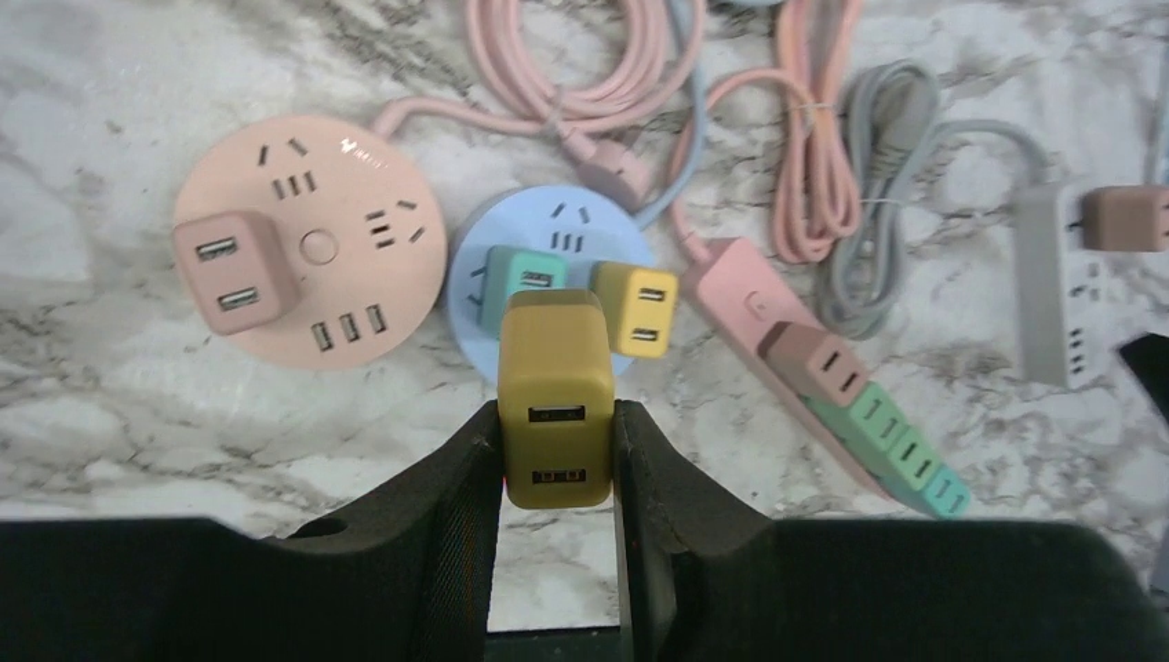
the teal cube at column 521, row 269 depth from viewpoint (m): 0.240
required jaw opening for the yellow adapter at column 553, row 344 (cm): 2.6
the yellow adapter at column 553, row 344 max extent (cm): 5.5
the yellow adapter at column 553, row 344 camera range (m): 0.141
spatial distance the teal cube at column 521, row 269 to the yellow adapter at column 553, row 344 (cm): 10.5
